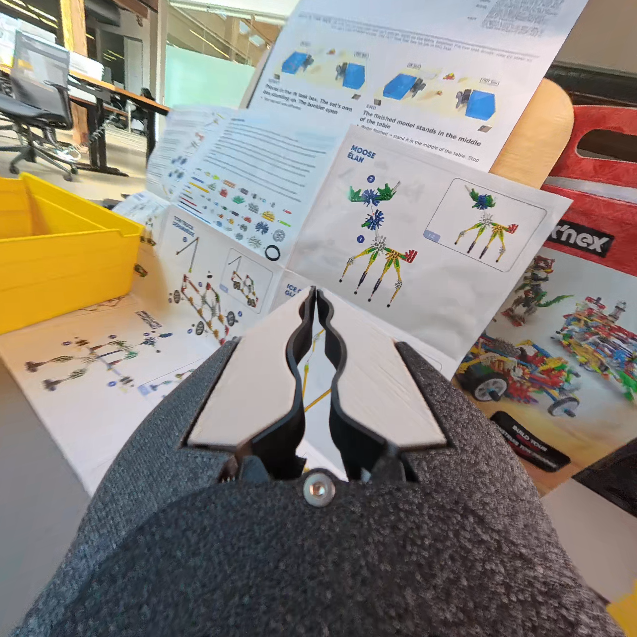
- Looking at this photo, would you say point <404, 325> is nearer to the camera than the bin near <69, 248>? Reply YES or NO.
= YES
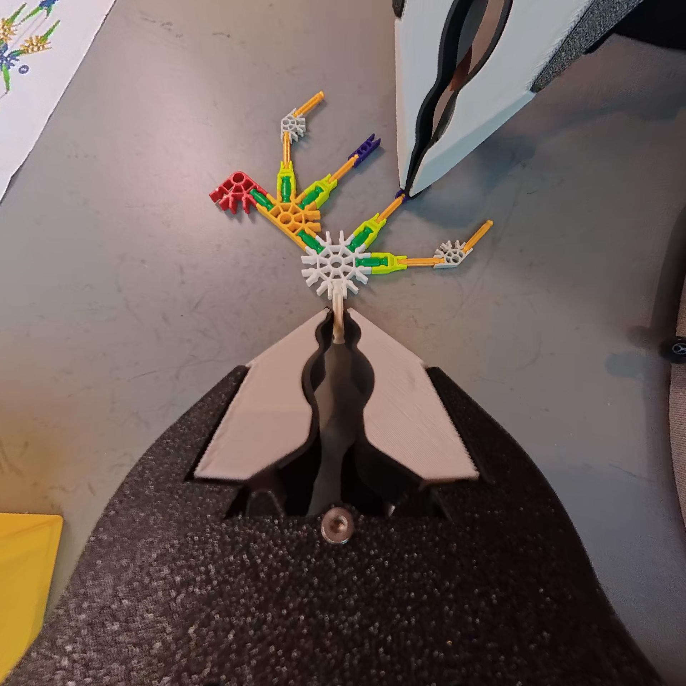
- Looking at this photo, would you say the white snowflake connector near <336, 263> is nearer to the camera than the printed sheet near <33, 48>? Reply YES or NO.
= YES
